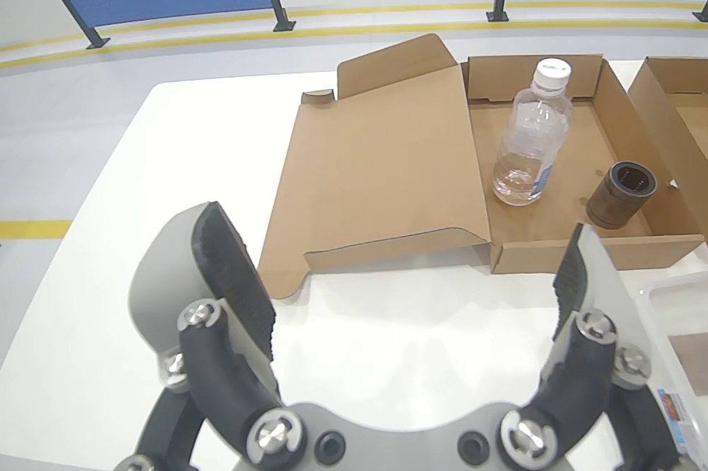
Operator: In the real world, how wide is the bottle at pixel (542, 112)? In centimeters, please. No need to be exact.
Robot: About 6 centimeters.
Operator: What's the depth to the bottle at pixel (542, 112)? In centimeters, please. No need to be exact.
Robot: About 32 centimeters.
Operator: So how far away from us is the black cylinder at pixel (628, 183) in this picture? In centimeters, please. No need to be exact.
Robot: About 39 centimeters.
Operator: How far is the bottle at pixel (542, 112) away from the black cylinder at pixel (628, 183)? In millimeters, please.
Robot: About 155 millimeters.
